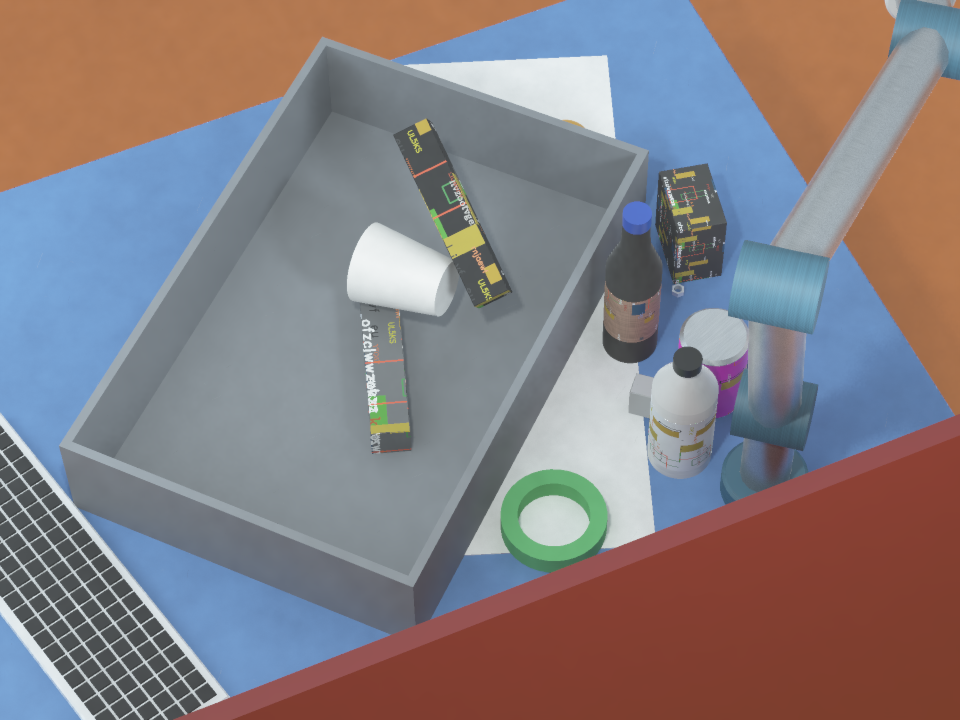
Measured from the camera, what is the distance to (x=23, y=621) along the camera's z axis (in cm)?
278.2

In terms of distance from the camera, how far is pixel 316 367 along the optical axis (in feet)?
9.739

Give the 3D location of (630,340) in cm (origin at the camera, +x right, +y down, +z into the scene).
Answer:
(16.2, -2.1, 293.2)

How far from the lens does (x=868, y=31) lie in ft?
13.329

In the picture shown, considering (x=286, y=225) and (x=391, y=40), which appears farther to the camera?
(x=391, y=40)

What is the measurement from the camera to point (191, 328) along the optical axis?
2.988 m

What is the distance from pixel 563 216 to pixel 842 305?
330 mm

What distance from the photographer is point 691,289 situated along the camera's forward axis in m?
3.025

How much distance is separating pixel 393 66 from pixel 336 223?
0.188m

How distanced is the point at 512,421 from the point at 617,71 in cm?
56.5

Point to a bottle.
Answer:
(682, 416)

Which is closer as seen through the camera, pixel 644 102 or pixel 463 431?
pixel 463 431

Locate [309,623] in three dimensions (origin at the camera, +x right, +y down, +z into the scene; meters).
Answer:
(-0.175, 0.270, 2.795)

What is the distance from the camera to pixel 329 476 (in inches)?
113.78

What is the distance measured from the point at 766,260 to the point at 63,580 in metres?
0.871

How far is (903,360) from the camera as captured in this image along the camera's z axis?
9.738ft

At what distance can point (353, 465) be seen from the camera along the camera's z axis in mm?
2897

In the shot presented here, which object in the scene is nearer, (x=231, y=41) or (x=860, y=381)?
(x=860, y=381)
